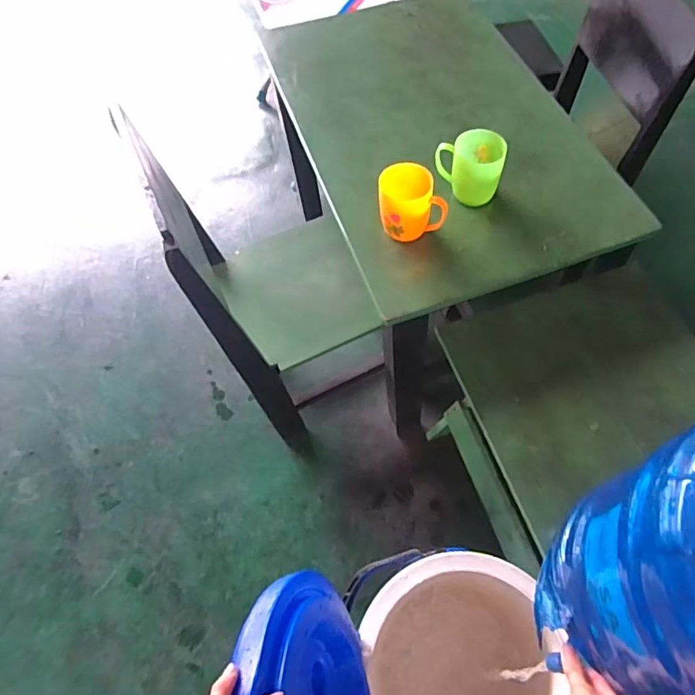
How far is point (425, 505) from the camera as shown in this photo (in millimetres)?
1185

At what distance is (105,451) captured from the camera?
4.354 ft

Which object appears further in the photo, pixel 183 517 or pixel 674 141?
pixel 674 141

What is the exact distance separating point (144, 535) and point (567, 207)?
3.810 ft

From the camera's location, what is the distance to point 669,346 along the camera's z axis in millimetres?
772

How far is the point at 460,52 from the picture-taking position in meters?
1.017

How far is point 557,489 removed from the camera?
0.687m

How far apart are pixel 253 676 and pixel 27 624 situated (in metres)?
0.961

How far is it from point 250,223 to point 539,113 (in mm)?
995

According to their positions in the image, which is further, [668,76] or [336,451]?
[336,451]

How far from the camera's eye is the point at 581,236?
2.586 ft

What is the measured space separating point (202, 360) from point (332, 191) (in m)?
0.709

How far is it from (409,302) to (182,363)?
0.865m

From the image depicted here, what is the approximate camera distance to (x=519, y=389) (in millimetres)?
757

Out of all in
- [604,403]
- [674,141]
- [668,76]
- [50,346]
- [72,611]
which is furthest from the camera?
[674,141]

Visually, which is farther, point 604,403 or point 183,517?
point 183,517

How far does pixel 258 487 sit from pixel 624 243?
3.119 ft

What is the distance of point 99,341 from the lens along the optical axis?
1487 millimetres

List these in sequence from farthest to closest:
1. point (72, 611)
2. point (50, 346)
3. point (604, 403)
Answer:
point (50, 346)
point (72, 611)
point (604, 403)

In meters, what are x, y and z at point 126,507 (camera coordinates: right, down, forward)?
(-0.522, 0.382, 1.267)

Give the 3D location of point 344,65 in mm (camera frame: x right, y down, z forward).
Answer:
(-3, -578, 1024)

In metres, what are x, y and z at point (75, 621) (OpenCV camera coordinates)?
(-0.577, 0.586, 1.149)

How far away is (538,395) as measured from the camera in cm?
74.9
